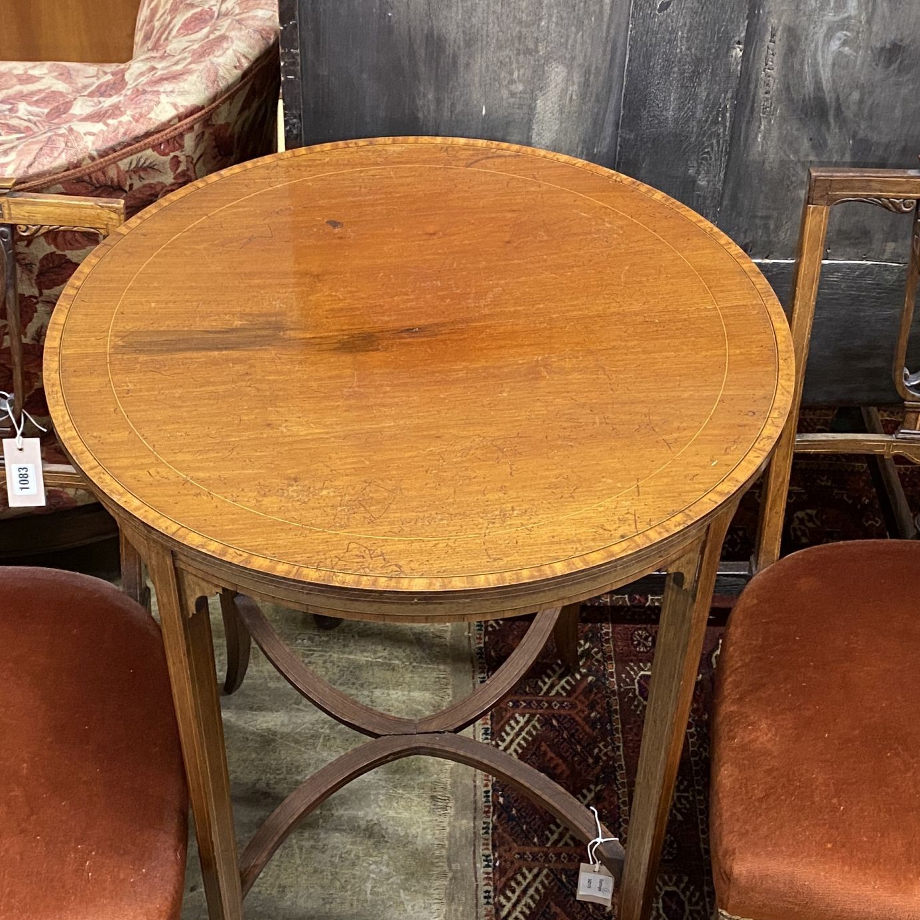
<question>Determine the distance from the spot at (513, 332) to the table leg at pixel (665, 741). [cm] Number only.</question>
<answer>38.0</answer>
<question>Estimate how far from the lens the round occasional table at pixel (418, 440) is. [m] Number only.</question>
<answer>1.256</answer>
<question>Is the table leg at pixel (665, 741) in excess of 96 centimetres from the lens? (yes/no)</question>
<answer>yes</answer>
